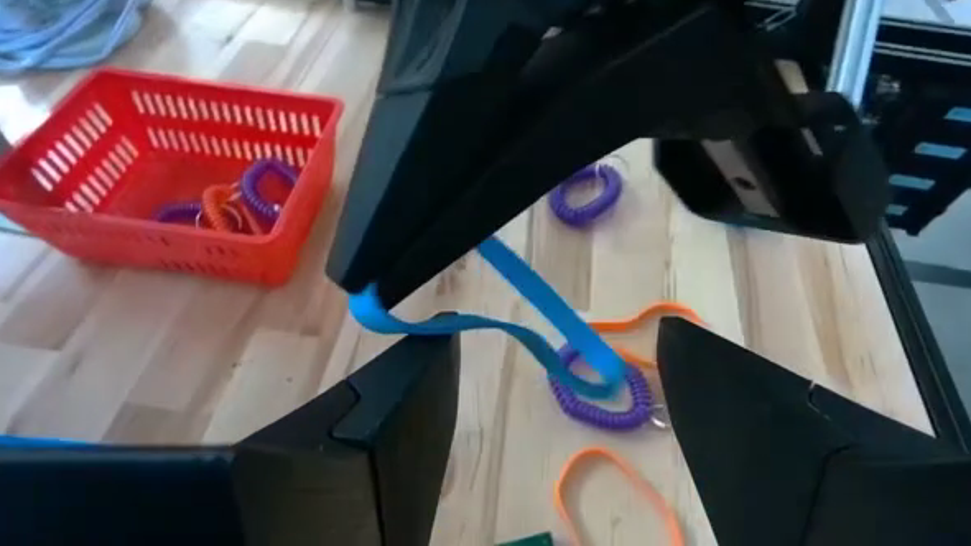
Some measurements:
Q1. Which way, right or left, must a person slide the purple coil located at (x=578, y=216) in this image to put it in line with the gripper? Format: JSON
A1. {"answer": "left"}

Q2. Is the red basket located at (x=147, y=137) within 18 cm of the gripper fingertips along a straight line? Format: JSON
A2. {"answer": false}

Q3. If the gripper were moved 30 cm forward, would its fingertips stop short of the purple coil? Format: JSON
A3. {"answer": false}

